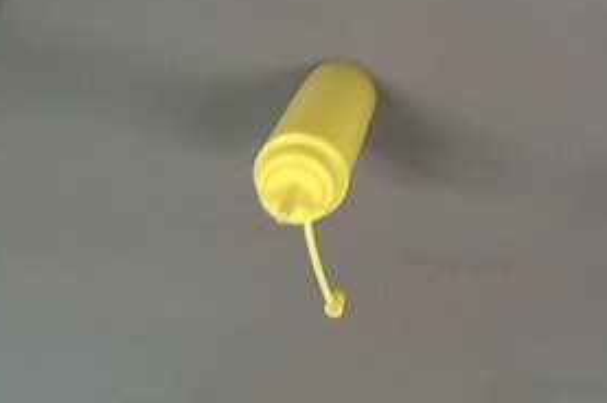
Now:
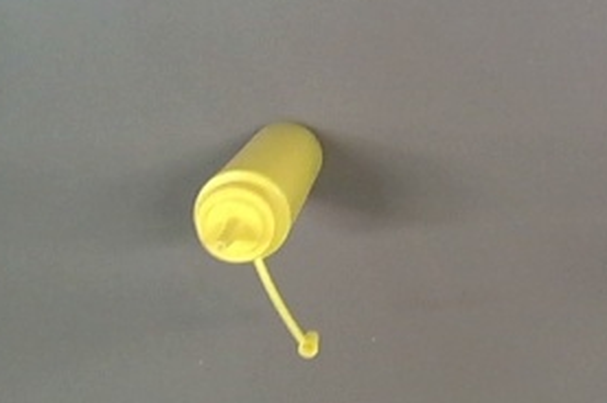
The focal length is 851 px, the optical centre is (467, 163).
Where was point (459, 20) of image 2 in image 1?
[543, 6]
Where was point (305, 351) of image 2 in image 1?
[331, 311]
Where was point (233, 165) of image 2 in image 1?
[297, 118]
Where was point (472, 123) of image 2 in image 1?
[528, 107]
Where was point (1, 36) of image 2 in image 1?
out of view
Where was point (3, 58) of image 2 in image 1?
out of view
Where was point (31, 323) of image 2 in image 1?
[54, 191]
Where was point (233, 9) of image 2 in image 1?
out of view
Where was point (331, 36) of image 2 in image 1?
out of view
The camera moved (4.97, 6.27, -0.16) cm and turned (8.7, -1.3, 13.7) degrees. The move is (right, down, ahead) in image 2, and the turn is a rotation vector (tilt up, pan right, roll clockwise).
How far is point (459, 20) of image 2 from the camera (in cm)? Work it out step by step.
Same point in image 1: (543, 6)
Lens distortion: small
With the camera's turn undone = (543, 6) rotated by (-8.7, 1.3, -13.7) degrees = (537, 120)
Shift in y = 120 − 20 = 100 px
Pixels from centre = 120 − 163 = -43 px
Depth = (focal length × move down − pixels from centre × move ahead) ÷ shift = (851 × 6.27 − (-43) × (-0.16)) ÷ 100 = (5335.77 − 6.88) ÷ 100 = 5328.89 ÷ 100 = 53.3 cm
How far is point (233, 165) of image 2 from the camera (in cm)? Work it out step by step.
Same point in image 1: (297, 118)
Lens distortion: small
With the camera's turn undone = (297, 118) rotated by (-8.7, 1.3, -13.7) degrees = (325, 286)
Shift in y = 286 − 165 = 121 px
Pixels from centre = 286 − 163 = 123 px
Depth = (focal length × move down − pixels from centre × move ahead) ÷ shift = (851 × 6.27 − 123 × (-0.16)) ÷ 121 = (5335.77 − (-19.68)) ÷ 121 = 5355.45 ÷ 121 = 44.3 cm
